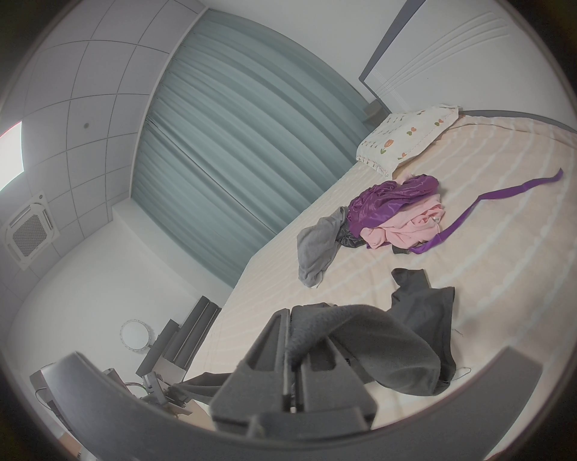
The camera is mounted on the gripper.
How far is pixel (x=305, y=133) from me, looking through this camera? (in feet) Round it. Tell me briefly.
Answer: It's about 4 feet away.
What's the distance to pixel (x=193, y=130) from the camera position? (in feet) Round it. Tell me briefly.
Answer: Around 5 feet.
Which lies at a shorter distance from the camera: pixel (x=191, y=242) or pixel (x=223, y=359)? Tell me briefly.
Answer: The nearer one is pixel (x=223, y=359).
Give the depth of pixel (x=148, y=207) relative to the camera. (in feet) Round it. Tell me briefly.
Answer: Around 7 feet.
